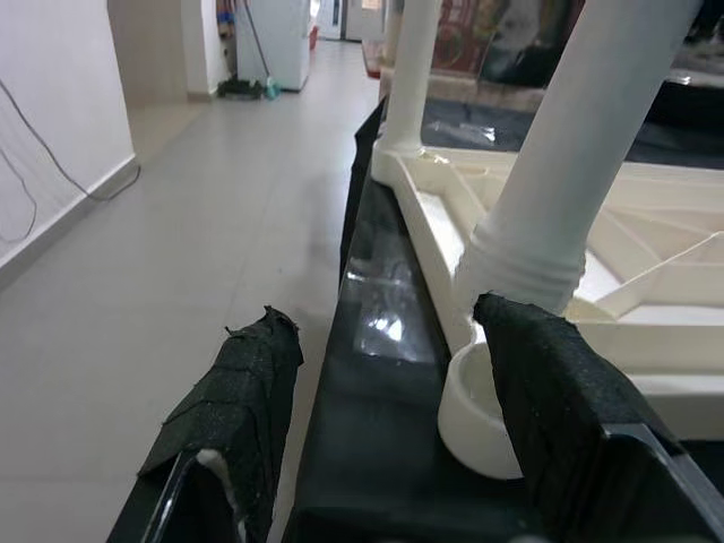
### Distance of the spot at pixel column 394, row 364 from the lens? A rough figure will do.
Approximately 0.25 meters.

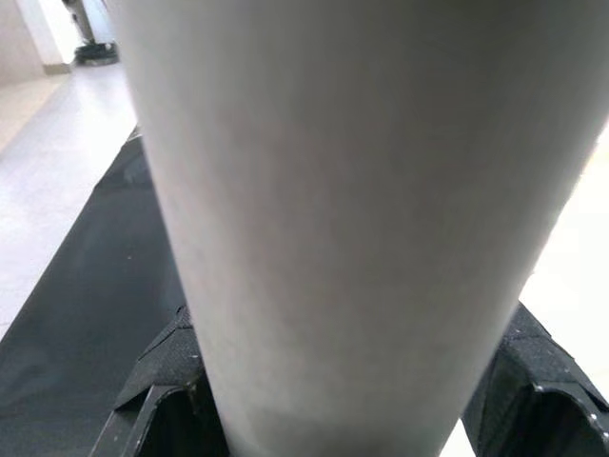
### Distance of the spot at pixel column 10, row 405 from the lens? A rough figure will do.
Approximately 0.18 meters.

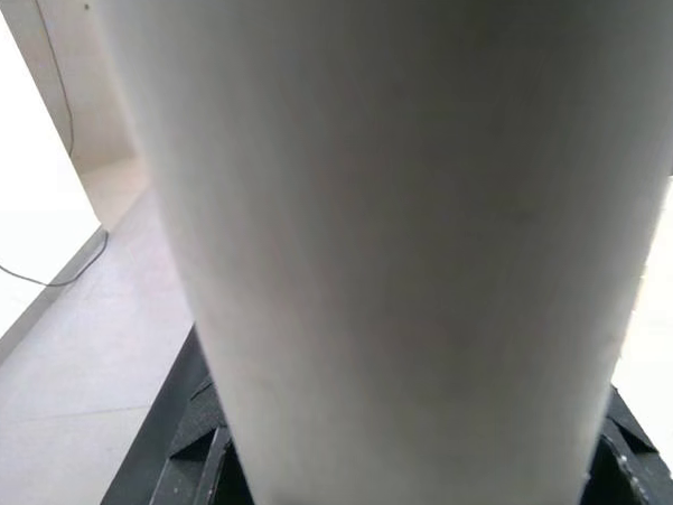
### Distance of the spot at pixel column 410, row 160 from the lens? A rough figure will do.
Approximately 0.04 meters.

